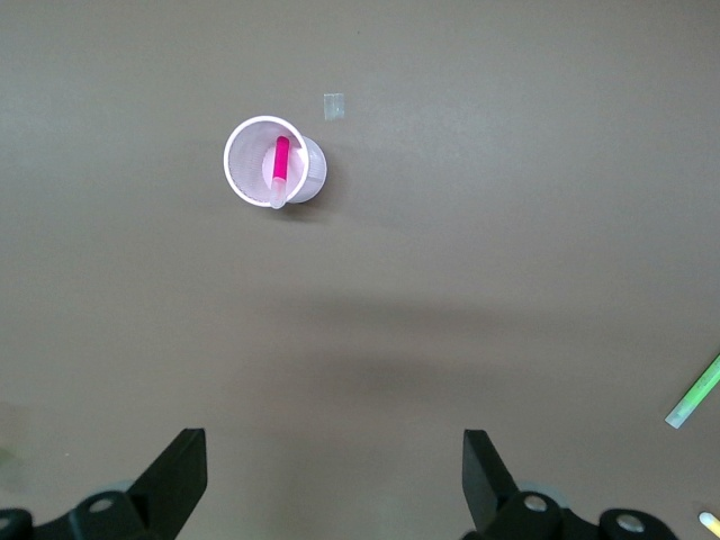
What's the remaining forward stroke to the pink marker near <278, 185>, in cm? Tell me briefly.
29.5 centimetres ahead.
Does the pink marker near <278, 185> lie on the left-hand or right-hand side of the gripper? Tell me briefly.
Hmm, left.
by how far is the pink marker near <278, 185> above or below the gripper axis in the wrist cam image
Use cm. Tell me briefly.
Approximately 12.9 centimetres up.
